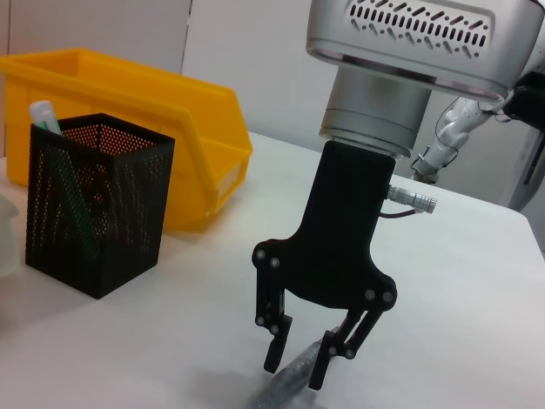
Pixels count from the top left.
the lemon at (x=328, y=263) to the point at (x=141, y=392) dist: Not in frame.
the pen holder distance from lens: 14.1 inches.
